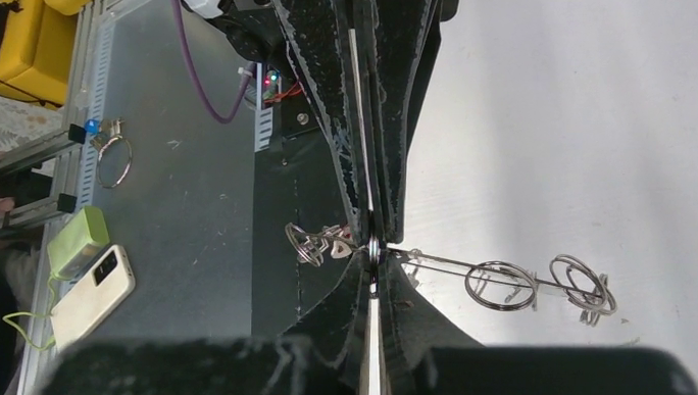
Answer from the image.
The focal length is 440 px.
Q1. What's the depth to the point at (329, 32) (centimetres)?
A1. Approx. 11.0 cm.

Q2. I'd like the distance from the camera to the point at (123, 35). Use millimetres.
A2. Approx. 813 mm.

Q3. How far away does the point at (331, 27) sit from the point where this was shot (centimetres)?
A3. Approx. 10.9 cm.

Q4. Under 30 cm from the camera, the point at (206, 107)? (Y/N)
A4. N.

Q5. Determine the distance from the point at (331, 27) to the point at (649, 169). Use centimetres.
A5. Approx. 33.8 cm.

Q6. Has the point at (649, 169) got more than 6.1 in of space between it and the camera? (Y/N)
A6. Y.

